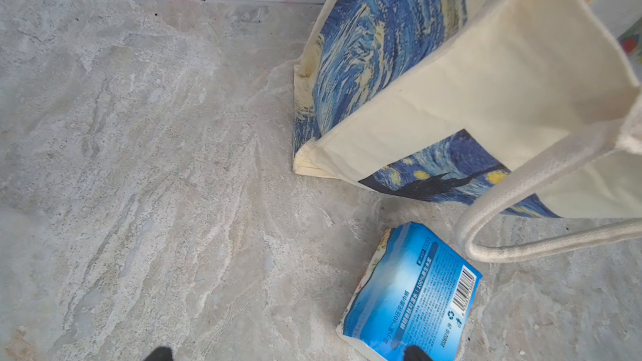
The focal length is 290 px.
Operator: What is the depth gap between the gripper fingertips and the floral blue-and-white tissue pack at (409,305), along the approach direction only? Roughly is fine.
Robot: 140 mm
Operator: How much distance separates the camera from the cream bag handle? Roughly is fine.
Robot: 124 mm
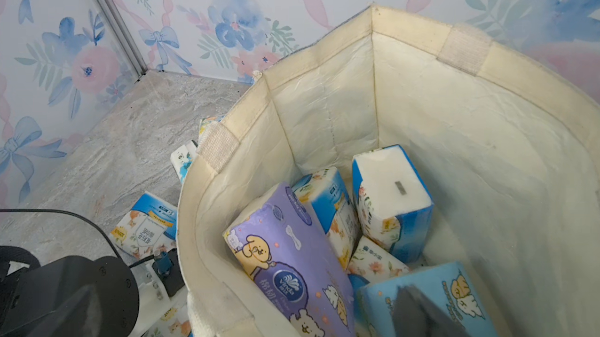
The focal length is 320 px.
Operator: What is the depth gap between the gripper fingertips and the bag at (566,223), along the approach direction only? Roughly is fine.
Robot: 111 mm
